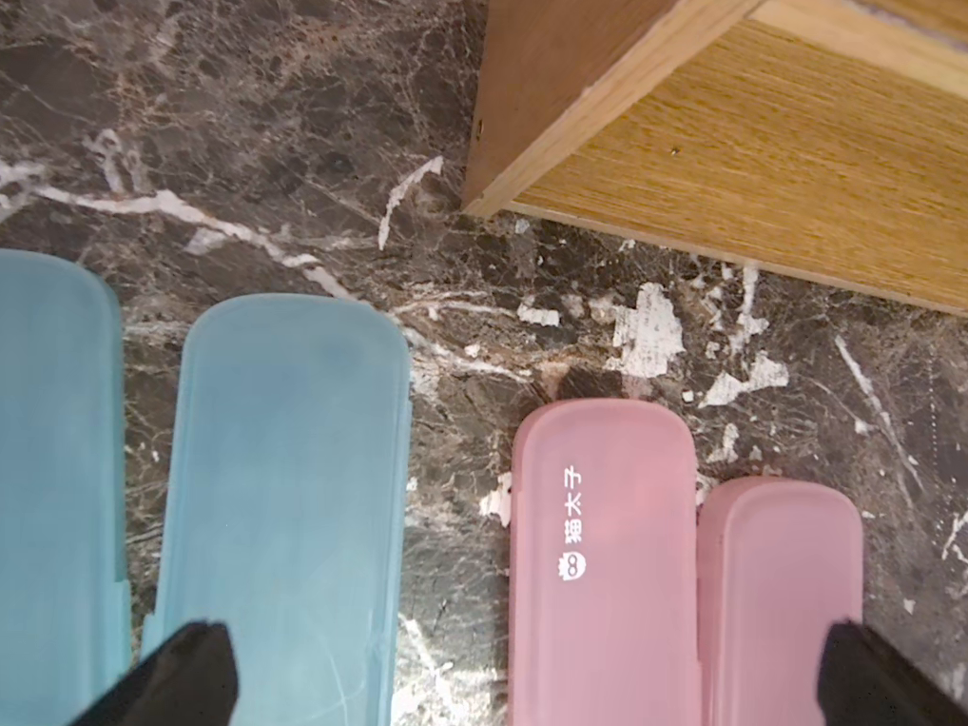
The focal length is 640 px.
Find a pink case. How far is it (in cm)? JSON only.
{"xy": [605, 457], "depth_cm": 24.7}
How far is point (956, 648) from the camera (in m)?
0.318
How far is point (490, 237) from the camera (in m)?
0.260
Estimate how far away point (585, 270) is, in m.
0.272
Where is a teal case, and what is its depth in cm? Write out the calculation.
Position in the image: (294, 394)
Opposite edges: (159, 575), (398, 591)
Size in pixels = sqrt((398 - 159)^2 + (591 - 575)^2) = 240 px
Actual size: about 7.4 cm
Depth = focal length * actual size / size in pixels = 640 * 7.4 / 240 = 19.7 cm
